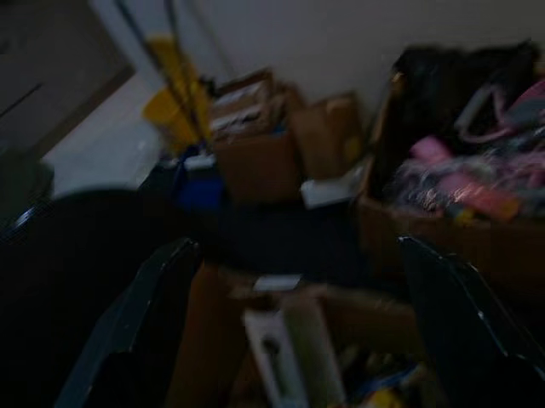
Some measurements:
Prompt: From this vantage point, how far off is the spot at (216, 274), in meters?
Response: 0.428

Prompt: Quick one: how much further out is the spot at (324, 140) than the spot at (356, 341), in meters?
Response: 0.507

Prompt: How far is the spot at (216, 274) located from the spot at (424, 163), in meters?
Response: 0.450

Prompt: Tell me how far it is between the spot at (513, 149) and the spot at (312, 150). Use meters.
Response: 0.472

